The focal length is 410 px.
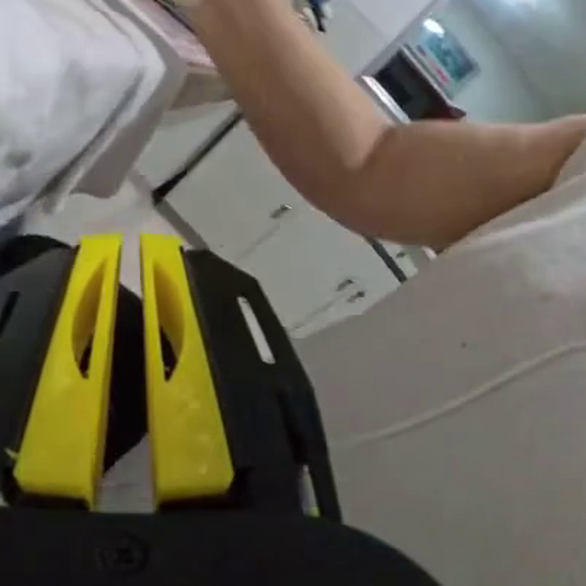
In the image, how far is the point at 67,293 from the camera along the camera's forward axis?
0.278ft

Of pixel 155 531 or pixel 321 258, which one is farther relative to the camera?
pixel 321 258

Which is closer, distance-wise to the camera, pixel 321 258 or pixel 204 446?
pixel 204 446

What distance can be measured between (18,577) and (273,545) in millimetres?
35

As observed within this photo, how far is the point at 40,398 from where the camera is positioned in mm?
65

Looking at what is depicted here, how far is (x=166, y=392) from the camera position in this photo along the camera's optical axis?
7.6 cm

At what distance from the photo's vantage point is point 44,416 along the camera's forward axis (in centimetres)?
6.3

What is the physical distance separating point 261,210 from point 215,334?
5.183 ft

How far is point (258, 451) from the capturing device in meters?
0.072

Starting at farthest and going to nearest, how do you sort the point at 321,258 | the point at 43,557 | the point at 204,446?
1. the point at 321,258
2. the point at 204,446
3. the point at 43,557

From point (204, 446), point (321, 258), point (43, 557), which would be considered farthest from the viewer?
point (321, 258)

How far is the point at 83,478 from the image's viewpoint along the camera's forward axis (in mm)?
58

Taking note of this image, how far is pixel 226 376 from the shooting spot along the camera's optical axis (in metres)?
0.082

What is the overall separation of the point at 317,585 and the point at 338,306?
173.5 cm

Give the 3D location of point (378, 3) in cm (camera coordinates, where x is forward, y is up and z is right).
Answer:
(157.2, 123.1, 47.5)

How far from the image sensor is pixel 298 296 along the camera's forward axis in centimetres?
176.6

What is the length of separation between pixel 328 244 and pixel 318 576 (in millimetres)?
1637

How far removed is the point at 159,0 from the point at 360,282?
1.360m

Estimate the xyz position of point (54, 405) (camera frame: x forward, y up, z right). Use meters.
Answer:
(0.065, -0.022, -0.042)

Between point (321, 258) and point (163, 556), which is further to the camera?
point (321, 258)

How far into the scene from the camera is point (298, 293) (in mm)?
1760

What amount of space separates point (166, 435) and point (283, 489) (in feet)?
0.074

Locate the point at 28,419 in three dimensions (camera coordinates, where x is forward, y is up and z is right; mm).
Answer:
(61, -25, -45)
